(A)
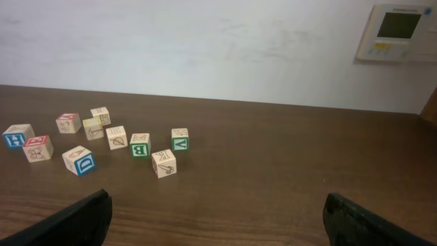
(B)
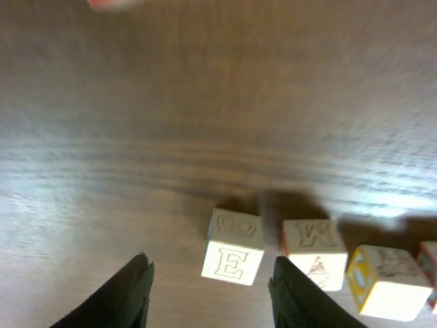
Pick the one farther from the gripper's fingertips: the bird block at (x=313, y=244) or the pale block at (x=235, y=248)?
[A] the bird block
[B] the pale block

A

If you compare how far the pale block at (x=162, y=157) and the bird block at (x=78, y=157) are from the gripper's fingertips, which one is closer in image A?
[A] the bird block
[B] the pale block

B

